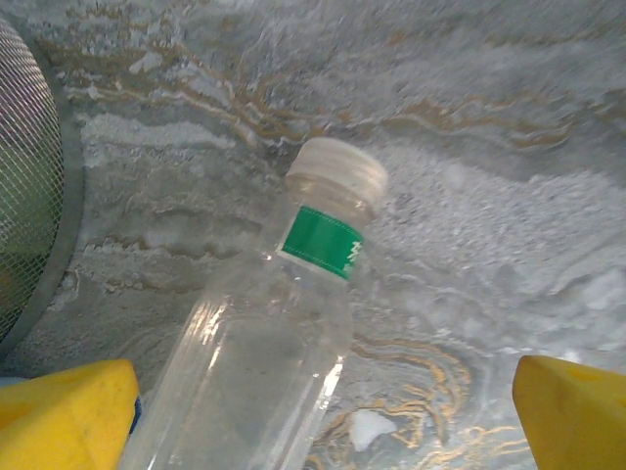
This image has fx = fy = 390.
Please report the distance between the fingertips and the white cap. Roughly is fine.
Around 0.08 meters
